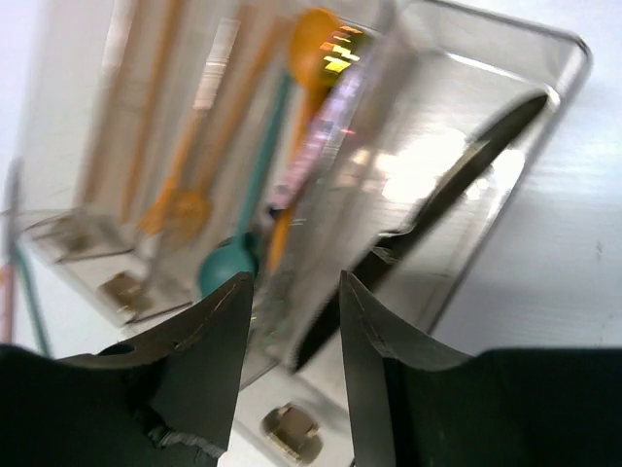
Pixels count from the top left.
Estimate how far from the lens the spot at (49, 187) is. Approx. 37.6cm.
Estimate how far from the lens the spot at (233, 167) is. Approx. 27.0cm.
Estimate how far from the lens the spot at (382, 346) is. Approx. 7.8cm.
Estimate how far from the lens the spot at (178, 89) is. Approx. 28.7cm.
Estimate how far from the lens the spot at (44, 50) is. Approx. 36.1cm.
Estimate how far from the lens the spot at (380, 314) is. Approx. 9.8cm.
